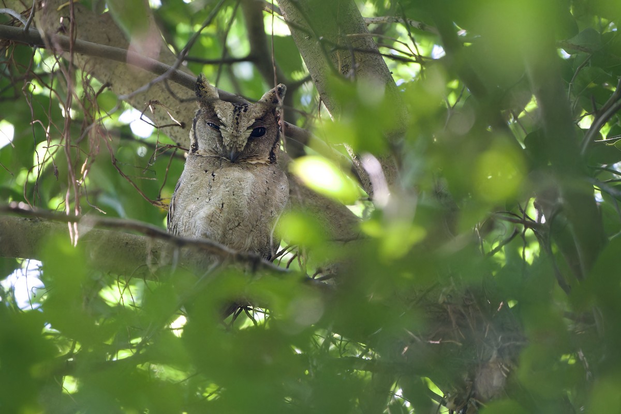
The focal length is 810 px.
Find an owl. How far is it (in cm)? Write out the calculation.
Position in the image: (231, 174)
Edges: (227, 245), (236, 103)
Apparent size = √((236 - 227)² + (245 - 103)²) = 142 px
True size ≈ 13.0 cm
Depth = focal length · true size / apparent size = 810 · 13.0 / 142 = 74.2 cm
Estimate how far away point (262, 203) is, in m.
0.729
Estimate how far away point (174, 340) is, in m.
0.408
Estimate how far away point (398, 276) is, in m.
0.398
